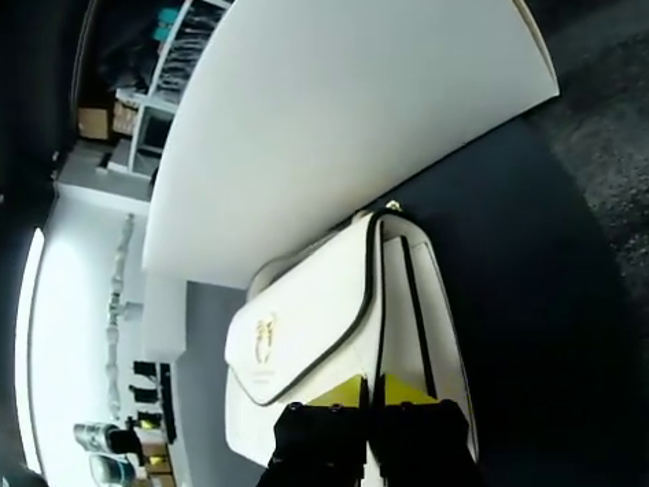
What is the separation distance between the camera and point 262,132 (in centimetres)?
14.4

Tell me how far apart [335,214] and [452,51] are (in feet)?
0.462

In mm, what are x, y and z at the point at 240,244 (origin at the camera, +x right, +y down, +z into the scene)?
(-74, 0, 251)

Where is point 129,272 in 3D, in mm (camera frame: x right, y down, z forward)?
(-2353, 285, 2898)

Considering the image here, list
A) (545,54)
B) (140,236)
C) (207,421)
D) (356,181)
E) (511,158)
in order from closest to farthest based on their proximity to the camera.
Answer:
(545,54), (511,158), (356,181), (207,421), (140,236)

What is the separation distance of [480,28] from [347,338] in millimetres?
151

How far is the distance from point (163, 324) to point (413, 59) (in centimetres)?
88.5

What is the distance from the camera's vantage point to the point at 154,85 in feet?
6.807

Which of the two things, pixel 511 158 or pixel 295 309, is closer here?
pixel 511 158

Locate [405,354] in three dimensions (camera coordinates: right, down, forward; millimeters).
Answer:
(34, 48, 115)

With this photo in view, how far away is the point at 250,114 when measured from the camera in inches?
5.23

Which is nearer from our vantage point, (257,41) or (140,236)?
(257,41)

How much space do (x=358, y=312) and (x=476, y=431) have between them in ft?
0.279

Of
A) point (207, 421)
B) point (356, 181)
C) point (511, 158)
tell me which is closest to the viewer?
point (511, 158)

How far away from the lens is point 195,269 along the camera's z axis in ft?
0.960

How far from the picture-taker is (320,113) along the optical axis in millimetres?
134

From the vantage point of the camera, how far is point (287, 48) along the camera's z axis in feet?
0.334

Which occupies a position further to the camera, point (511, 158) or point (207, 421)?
point (207, 421)

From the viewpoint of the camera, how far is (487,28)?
0.085 m

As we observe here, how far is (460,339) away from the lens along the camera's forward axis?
126 mm

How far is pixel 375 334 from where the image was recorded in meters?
0.112

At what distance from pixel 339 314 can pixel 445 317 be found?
2.01 inches

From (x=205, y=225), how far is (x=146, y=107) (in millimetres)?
3095
